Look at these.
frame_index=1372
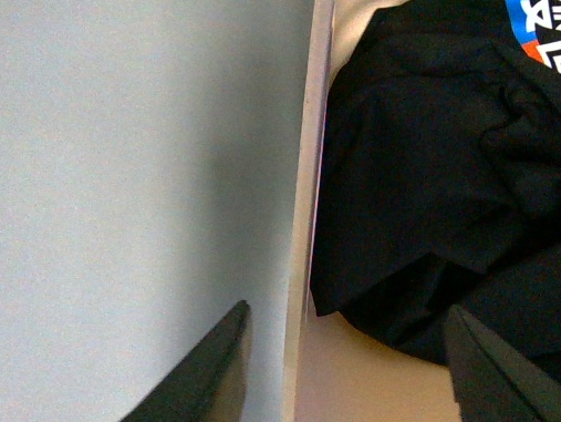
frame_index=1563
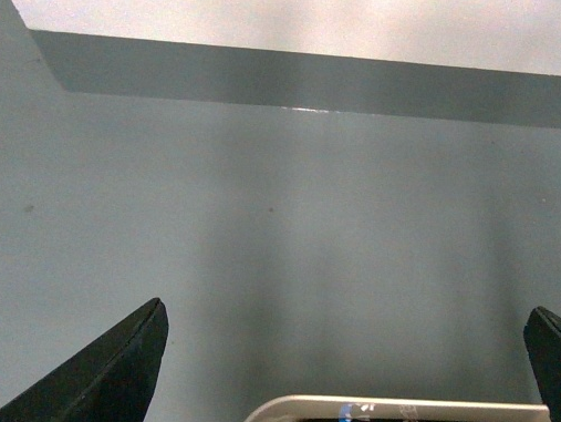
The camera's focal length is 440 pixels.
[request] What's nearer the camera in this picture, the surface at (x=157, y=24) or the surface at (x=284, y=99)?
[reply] The surface at (x=157, y=24).
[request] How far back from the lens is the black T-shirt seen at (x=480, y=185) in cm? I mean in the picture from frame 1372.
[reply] 25.0 cm.
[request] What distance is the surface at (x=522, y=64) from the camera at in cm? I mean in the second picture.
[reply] 64.3 cm.
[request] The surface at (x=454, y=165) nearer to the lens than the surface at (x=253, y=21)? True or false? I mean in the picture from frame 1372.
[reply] True.
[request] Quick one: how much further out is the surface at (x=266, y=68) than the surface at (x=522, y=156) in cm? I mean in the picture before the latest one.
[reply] 5.1 cm.
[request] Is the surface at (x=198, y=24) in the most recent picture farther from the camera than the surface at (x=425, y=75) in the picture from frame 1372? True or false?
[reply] True.
